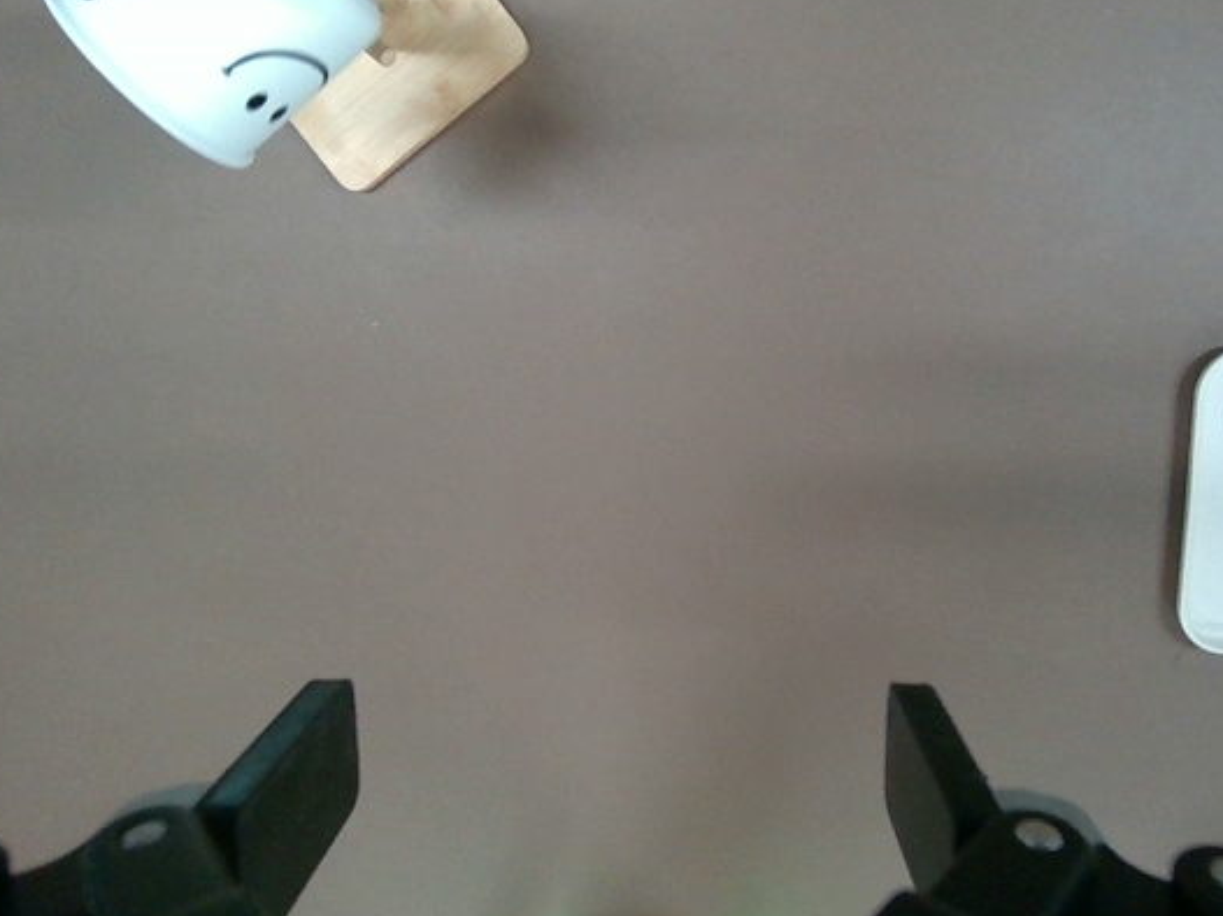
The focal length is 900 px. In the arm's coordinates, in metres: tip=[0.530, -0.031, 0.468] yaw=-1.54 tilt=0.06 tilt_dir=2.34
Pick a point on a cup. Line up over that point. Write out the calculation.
Cup: at (208, 45)
Going straight down, the gripper lands at: (696, 391)
Gap right in the picture ≈ -0.158 m
Gap up in the picture ≈ 0.164 m
Picture right, in the arm's axes = (cos(yaw), sin(yaw)) = (cos(-1.54), sin(-1.54)) = (0.031, -1.000)
Picture up, in the arm's axes = (-sin(yaw), cos(yaw)) = (1.000, 0.031)
Move = gap right × picture right + gap up × picture up = -0.158 × (0.031, -1.000) + 0.164 × (1.000, 0.031) = (0.159, 0.163) m
Goal = tip + move = (0.530, -0.031) + (0.159, 0.163) = (0.689, 0.132) m
Distance to move = √(0.159² + 0.163²) = 0.228 m
Already lined up (within 0.02 m)? 0.228 ≥ 0.02, so no
